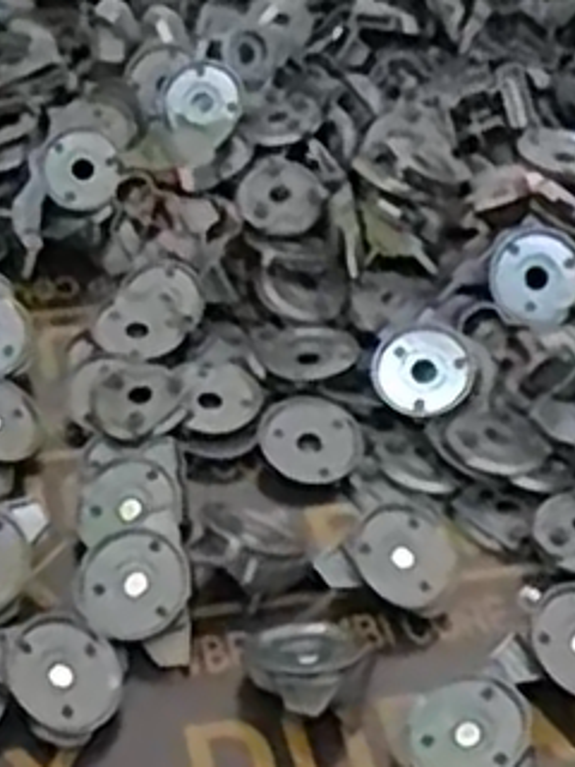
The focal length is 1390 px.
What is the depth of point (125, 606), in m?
0.514
